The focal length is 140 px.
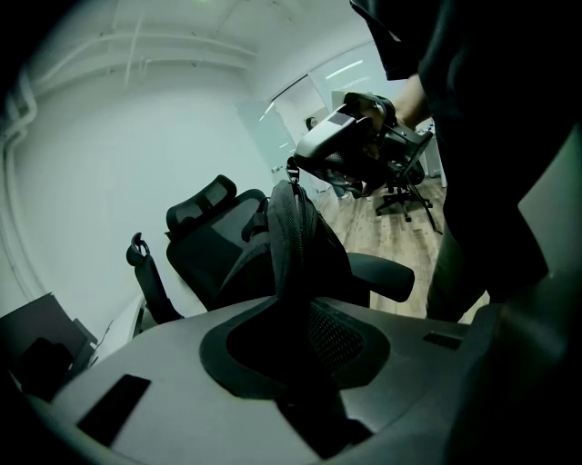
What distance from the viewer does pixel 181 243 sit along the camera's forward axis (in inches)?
20.69

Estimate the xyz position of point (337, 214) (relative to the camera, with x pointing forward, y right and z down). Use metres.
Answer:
(2.062, 0.733, -0.236)

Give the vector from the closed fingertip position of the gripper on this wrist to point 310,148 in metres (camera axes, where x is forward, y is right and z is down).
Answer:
(0.016, 0.012, -0.136)

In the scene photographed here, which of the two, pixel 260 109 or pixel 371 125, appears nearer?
pixel 371 125

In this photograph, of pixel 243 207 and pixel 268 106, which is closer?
pixel 243 207

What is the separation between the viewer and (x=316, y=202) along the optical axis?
3.027 m

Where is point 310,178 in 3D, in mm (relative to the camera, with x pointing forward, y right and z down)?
(3042, 460, -1191)

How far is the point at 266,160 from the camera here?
2.214 metres

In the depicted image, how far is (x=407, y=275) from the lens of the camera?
23.5cm

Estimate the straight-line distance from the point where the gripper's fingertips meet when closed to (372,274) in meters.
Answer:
0.265

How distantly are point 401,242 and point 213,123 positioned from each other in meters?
2.719

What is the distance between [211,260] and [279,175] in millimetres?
2173

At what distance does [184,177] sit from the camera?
127.5 cm

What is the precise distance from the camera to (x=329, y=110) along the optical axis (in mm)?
1911

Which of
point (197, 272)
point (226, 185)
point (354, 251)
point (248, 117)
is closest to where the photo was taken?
point (197, 272)

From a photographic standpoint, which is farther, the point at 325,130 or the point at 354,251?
the point at 354,251

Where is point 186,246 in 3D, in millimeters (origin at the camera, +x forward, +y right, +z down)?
(528, -464, 75)

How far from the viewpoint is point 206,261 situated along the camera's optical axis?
21.04 inches

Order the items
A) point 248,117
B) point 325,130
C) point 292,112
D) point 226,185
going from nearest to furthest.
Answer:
point 325,130 < point 226,185 < point 248,117 < point 292,112

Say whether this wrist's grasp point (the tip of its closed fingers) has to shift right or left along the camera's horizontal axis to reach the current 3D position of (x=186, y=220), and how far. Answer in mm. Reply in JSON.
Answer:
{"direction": "left", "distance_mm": 484}

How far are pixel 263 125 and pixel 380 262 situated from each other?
2861 millimetres

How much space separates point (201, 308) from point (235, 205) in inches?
55.16

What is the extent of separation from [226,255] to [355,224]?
1.532 metres

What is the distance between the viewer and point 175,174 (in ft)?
3.956

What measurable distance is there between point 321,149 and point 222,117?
97.30 inches

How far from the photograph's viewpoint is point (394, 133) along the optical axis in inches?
4.76

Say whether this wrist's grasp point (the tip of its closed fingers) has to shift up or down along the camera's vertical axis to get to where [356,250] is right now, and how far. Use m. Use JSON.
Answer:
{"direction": "down", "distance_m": 0.149}
